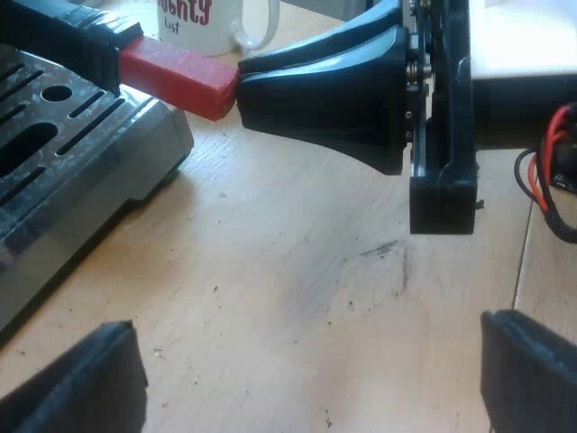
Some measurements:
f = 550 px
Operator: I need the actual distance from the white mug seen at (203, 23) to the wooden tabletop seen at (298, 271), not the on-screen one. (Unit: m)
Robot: 0.269
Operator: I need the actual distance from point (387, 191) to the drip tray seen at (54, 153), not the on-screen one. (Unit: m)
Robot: 0.236
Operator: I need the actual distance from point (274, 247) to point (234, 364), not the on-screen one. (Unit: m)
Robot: 0.092
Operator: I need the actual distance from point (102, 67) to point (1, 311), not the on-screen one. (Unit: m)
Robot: 0.133
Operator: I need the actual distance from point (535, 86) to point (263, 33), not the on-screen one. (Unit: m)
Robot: 0.432
